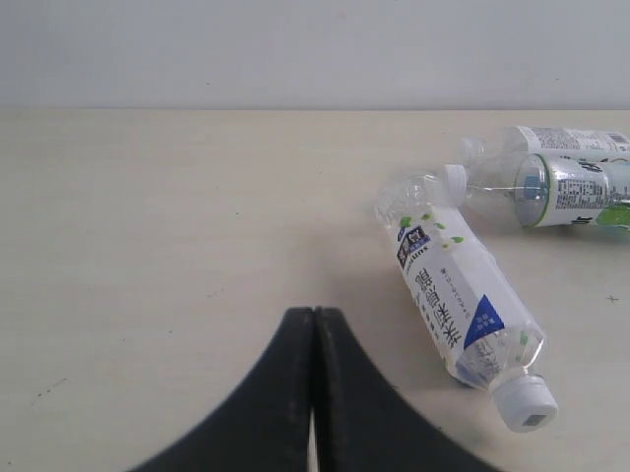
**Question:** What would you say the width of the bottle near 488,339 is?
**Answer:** About 62 mm

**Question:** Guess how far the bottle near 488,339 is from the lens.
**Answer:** About 297 mm

